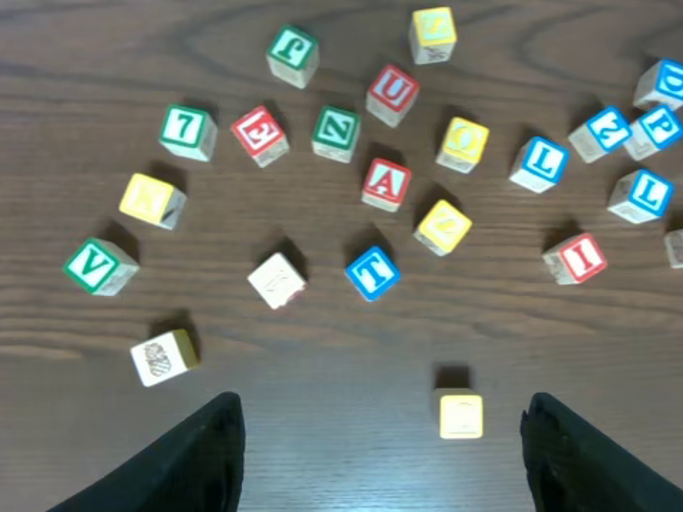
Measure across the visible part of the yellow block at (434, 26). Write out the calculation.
True size ≈ 3.0 cm
Edges: (416, 30), (452, 24)
Size in the image = √((452 - 416)² + (30 - 24)²) = 36 px
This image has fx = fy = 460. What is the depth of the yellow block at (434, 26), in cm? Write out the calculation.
Distance = focal length · true size / size in the image = 460 · 3.0 / 36 = 38.3 cm
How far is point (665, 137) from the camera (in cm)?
36.8
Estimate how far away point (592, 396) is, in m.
0.37
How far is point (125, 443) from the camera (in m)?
0.34
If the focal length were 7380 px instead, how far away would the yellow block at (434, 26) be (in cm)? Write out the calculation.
Distance = focal length · true size / size in the image = 7380 · 3.0 / 36 = 615.0 cm
